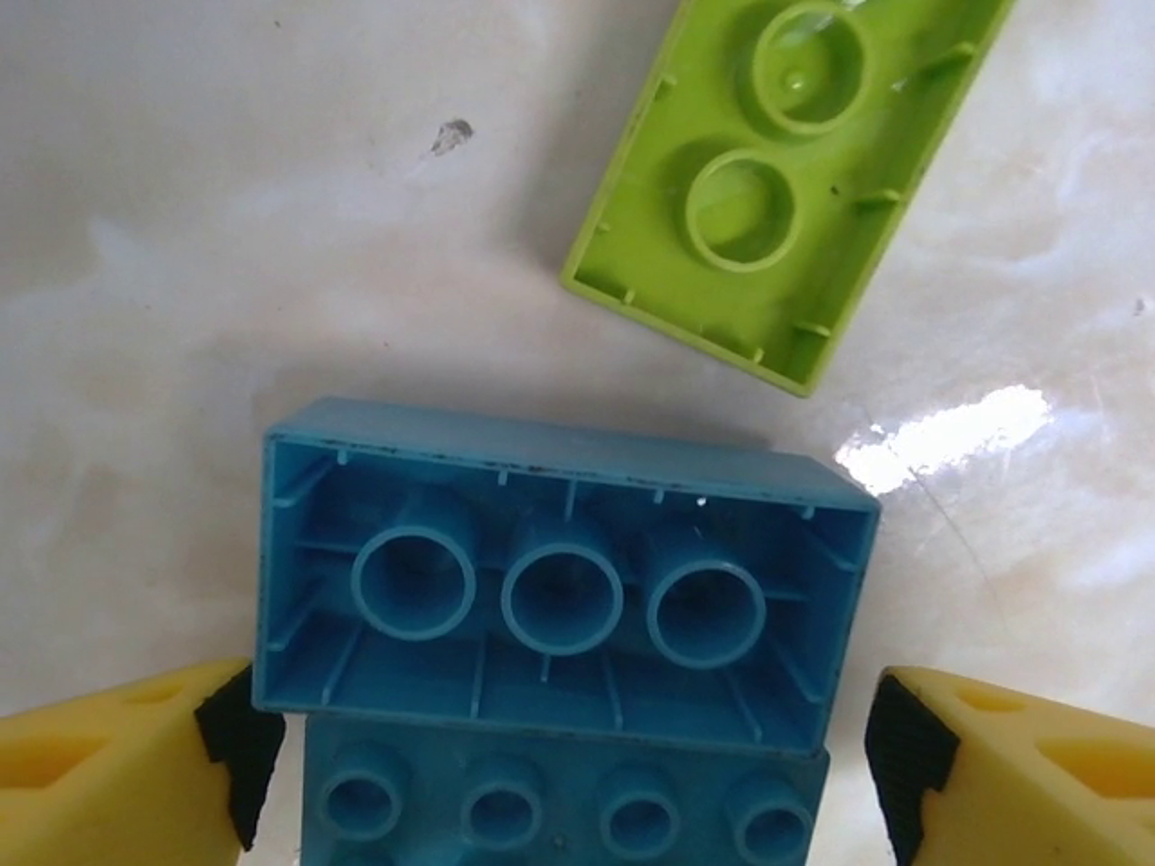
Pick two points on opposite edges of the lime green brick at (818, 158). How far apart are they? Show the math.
Real size ≈ 3.2 cm
Edge pixels: (647, 79), (912, 201)
Size in pixels = √((912 - 647)² + (201 - 79)²) = 292 px
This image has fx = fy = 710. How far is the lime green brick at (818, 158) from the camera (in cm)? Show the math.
Distance from the camera = focal length × real size / size in pixels = 710 × 3.2 / 292 = 7.8 cm
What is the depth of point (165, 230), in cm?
8.7
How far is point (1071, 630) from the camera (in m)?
0.106
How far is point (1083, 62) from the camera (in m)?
0.088
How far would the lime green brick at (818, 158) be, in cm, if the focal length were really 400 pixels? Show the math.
Distance from the camera = focal length × real size / size in pixels = 400 × 3.2 / 292 = 4.4 cm
